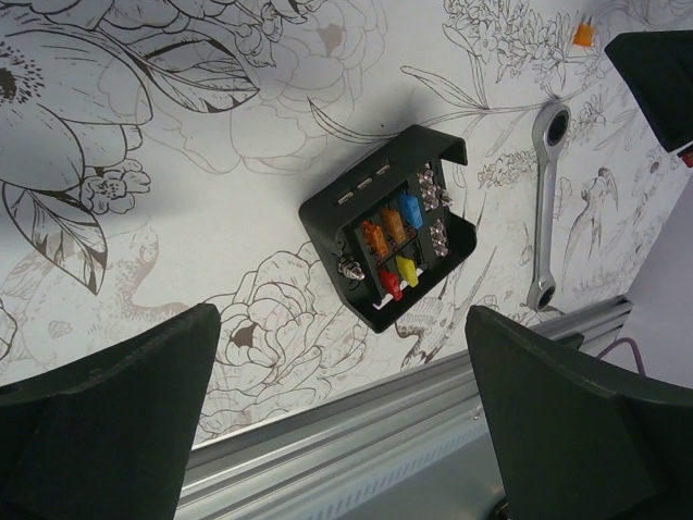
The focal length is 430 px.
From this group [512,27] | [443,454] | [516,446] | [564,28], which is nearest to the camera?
[516,446]

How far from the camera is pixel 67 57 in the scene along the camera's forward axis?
134 millimetres

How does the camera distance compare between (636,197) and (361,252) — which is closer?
(361,252)

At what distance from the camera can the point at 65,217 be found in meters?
0.15

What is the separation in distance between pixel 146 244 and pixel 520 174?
27.2 centimetres

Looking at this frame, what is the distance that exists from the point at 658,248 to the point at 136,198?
0.77 meters

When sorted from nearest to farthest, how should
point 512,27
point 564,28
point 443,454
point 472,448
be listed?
point 512,27
point 564,28
point 443,454
point 472,448

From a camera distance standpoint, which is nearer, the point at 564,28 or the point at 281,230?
the point at 281,230

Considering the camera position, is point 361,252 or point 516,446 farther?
point 361,252

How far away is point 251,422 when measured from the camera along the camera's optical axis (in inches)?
10.57

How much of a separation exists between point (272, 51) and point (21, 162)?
0.10 meters

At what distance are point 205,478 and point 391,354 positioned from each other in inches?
6.07

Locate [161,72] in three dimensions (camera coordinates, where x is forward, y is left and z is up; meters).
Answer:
(0.152, 0.066, 0.067)

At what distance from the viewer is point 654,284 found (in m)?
0.69

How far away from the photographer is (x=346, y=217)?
197 millimetres

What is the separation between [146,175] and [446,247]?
17.4 cm

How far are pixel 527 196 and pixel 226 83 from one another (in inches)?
10.50

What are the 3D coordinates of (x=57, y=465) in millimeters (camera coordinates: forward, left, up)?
(68, 47, -33)

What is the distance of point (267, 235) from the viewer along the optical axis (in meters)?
0.21

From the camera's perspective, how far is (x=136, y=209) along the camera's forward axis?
0.552 feet

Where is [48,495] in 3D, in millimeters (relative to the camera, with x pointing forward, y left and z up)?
(68, 48, -38)

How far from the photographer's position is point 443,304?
0.34 metres

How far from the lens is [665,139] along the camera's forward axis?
9.44 inches
